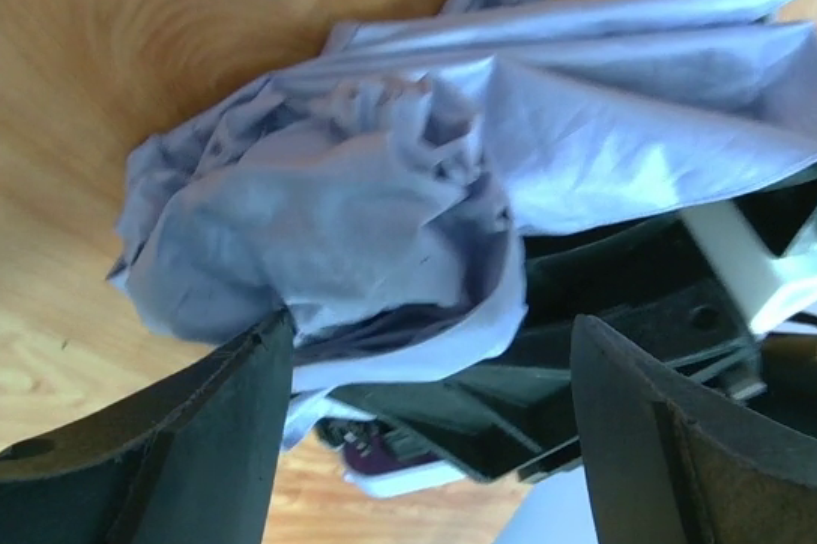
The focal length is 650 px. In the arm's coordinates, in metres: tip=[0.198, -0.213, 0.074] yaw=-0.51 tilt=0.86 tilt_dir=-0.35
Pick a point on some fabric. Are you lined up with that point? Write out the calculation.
Fabric: at (389, 182)
Where the gripper would land if lowered straight down: (248, 197)
Gap right in the image: about 0.008 m
Gap up in the image: about 0.027 m
Image right, in the arm's axes = (cos(yaw), sin(yaw)) = (cos(-0.51), sin(-0.51)) = (0.873, -0.488)
Image up, in the arm's axes = (-sin(yaw), cos(yaw)) = (0.488, 0.873)
Move = gap right * image right + gap up * image up = 0.008 * (0.873, -0.488) + 0.027 * (0.488, 0.873) = (0.020, 0.020) m
New position = tip + move = (0.198, -0.213) + (0.020, 0.020) = (0.218, -0.193) m
Distance to move = sqrt(0.020^2 + 0.020^2) = 0.028 m
Lined up (within 0.02 m)? 0.028 >= 0.02, so no
